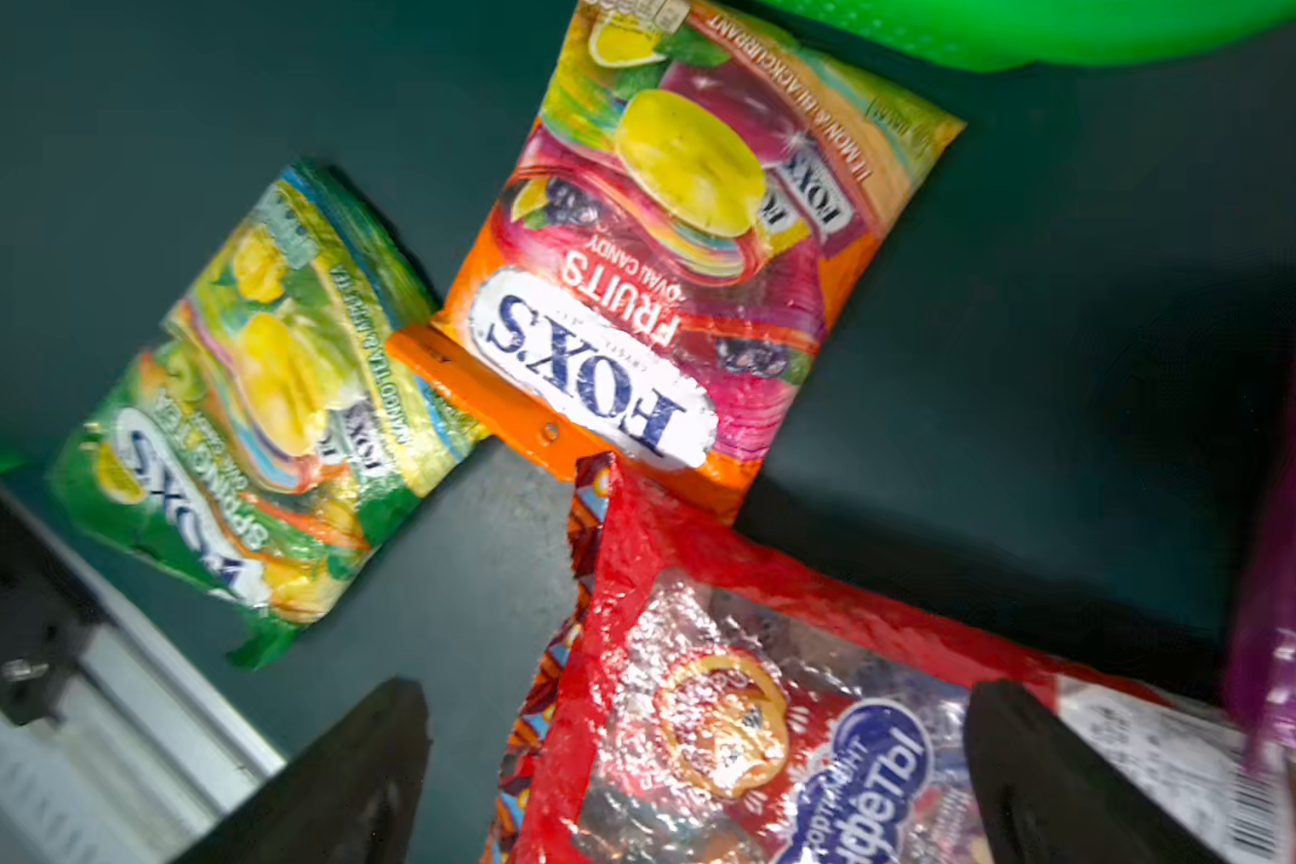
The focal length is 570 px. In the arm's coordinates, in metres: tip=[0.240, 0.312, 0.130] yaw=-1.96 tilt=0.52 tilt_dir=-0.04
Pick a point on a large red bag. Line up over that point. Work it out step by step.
Large red bag: pixel (781, 730)
Going straight down, the gripper lands at: (725, 587)
Offset right in the picture ≈ 0.016 m
Offset up in the picture ≈ -0.037 m
Picture right, in the arm's axes = (cos(yaw), sin(yaw)) = (cos(-1.96), sin(-1.96)) = (-0.379, -0.925)
Picture up, in the arm's axes = (-sin(yaw), cos(yaw)) = (0.925, -0.379)
Move = offset right × picture right + offset up × picture up = 0.016 × (-0.379, -0.925) + (-0.037) × (0.925, -0.379) = (-0.040, -0.001) m
New position = tip + move = (0.240, 0.312) + (-0.040, -0.001) = (0.200, 0.311) m
Length of the move = √((-0.040)² + (-0.001)²) = 0.040 m
Already lined up (within 0.02 m)? 0.040 ≥ 0.02, so no
